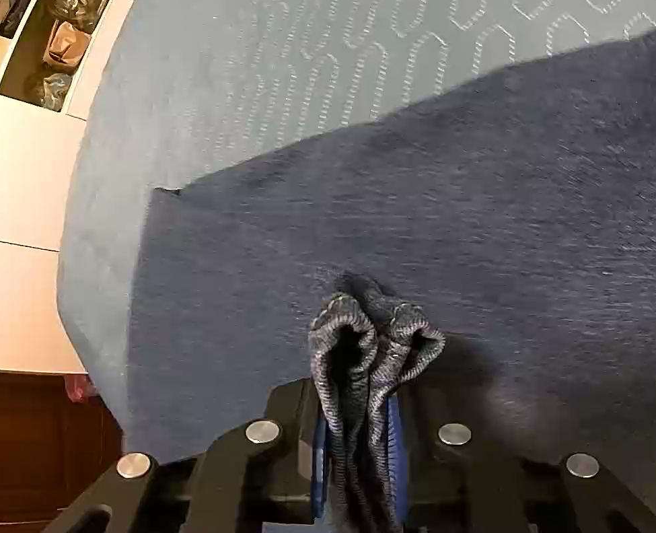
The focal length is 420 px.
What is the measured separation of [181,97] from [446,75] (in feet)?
0.891

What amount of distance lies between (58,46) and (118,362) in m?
1.353

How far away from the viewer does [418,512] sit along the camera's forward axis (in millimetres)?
63

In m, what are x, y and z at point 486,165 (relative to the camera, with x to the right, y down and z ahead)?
(0.063, -0.040, 0.155)

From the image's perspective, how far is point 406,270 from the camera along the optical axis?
0.572 ft

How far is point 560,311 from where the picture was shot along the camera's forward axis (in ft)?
0.427

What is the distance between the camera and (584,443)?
0.116m

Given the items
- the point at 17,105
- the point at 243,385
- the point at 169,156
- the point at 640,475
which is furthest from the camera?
the point at 17,105

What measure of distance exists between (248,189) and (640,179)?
0.212 metres

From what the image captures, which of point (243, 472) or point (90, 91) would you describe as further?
point (90, 91)

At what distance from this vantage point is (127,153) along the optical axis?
0.424 m

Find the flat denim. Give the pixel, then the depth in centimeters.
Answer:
(587, 243), 12.5 centimeters

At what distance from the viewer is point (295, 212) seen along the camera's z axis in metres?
0.222

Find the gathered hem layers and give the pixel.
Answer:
[373,343]

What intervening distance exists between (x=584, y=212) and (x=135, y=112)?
0.473 metres

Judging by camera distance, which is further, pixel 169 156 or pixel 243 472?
pixel 169 156

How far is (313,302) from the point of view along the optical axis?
0.668 ft

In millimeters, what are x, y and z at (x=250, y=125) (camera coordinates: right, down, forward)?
(-53, -95, 268)

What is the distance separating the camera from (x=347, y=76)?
0.707 ft
